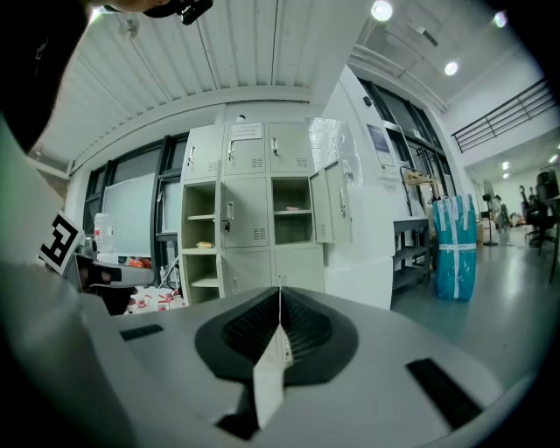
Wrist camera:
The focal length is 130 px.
> Tell me the distance between the camera and the surface at 339,130. Use cm. Just the number.
93.7
> distance camera the surface at 248,286
Use cm. Just the number.
71.8
> From the camera's point of view, is the surface at 235,208 or the surface at 395,172 farther away?
surface at 395,172
> how far apart the surface at 338,219 and the surface at 248,286
Use cm. Just the number.
62.4
> Which sits in front relative to the camera, the surface at 338,219 or the surface at 237,260?
surface at 338,219
> Quick one: depth of the surface at 292,157, in cm? Just the number.
82.1
